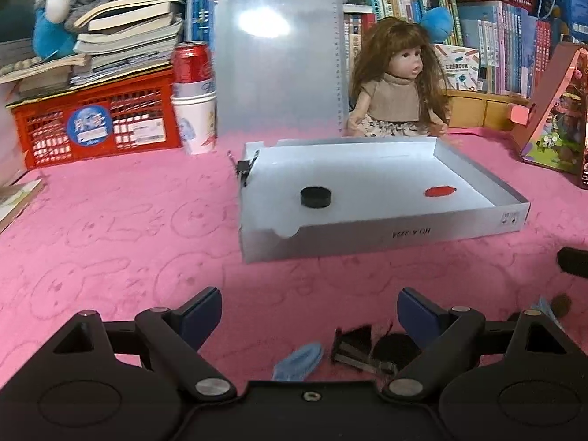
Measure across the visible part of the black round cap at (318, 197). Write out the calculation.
Real size ≈ 3.3 cm
Endpoints: (300, 197), (331, 197)
Apparent size = 331 - 300 = 31 px
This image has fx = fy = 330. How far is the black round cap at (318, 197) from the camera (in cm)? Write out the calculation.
Depth = focal length * real size / apparent size = 330 * 3.3 / 31 = 35.1 cm
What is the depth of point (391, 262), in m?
0.28
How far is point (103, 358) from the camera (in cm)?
6.0
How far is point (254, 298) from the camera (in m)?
0.24
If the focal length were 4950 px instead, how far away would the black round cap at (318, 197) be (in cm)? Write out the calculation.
Depth = focal length * real size / apparent size = 4950 * 3.3 / 31 = 526.9 cm
